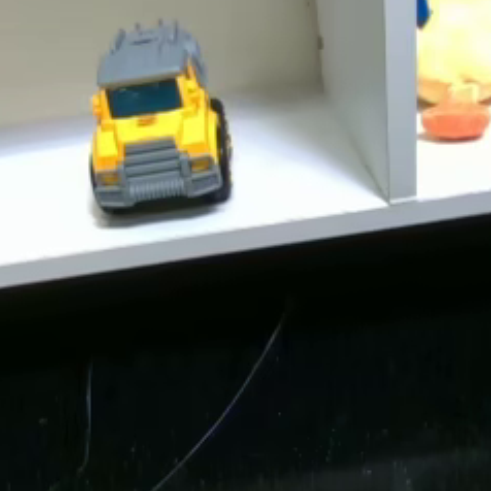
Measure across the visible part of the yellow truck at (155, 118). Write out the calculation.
Real size: about 8.0 cm
Opposite edges: (145, 27), (165, 203)
Apparent size = sqrt((165 - 145)^2 + (203 - 27)^2) = 177 px
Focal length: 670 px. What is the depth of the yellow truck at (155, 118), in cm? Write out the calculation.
Depth = focal length * real size / apparent size = 670 * 8.0 / 177 = 30.3 cm
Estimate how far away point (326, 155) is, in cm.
35.1
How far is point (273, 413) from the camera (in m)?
0.335
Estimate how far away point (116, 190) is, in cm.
29.9
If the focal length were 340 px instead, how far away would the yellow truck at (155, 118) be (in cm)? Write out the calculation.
Depth = focal length * real size / apparent size = 340 * 8.0 / 177 = 15.4 cm
